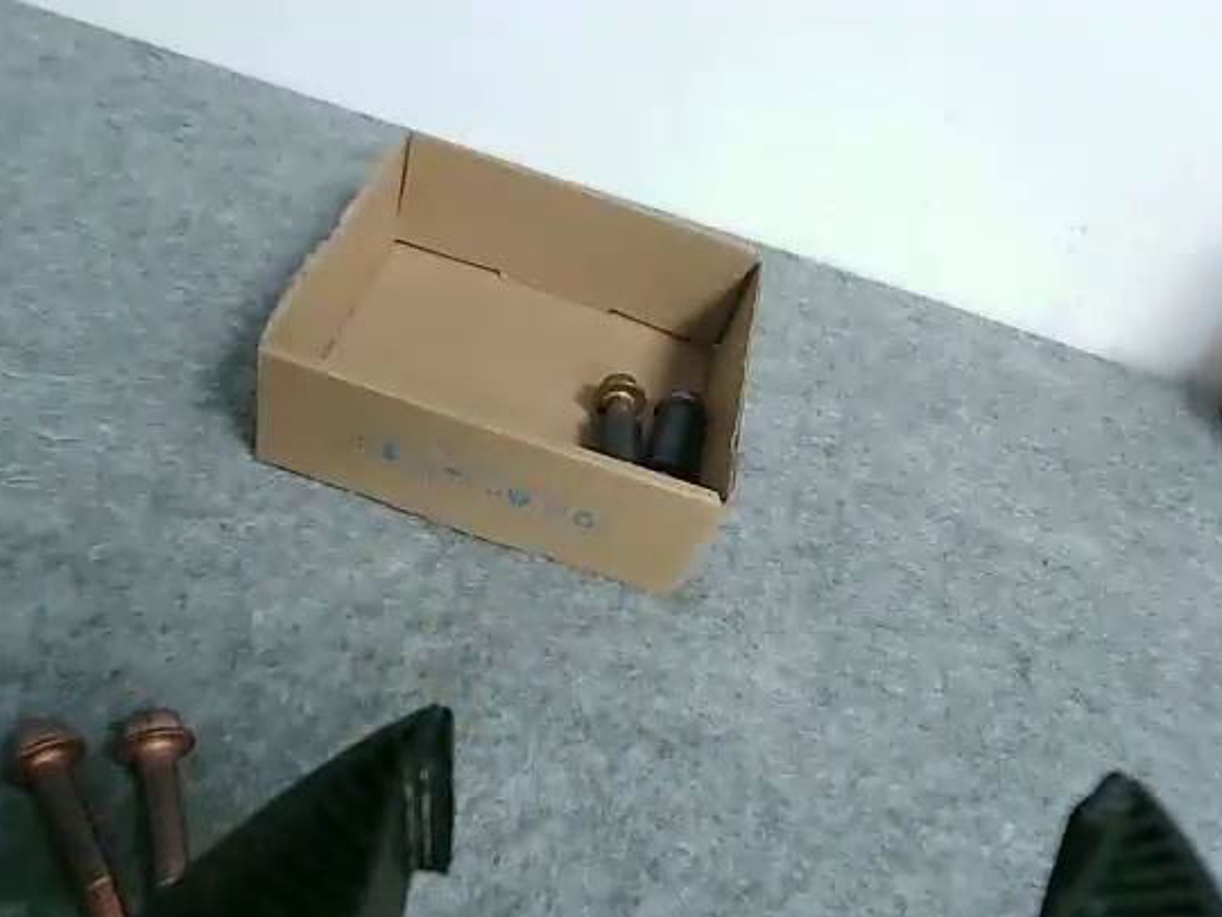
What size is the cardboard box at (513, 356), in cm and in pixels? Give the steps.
True size ≈ 15.2 cm
Edge pixels: (292, 283), (737, 430)
Size in the image = √((737 - 292)² + (430 - 283)²) = 469 px
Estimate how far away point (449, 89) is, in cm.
48.6
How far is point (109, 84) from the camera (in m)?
0.44
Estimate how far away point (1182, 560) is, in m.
0.41
